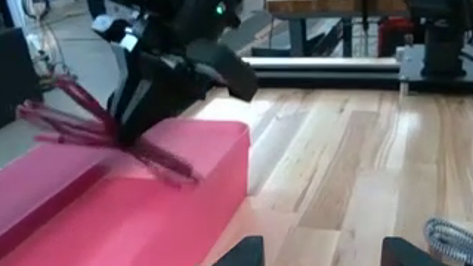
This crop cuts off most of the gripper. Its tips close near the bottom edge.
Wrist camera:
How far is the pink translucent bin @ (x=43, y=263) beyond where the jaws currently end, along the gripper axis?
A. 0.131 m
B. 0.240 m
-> B
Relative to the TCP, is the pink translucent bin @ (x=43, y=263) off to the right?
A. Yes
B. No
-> B
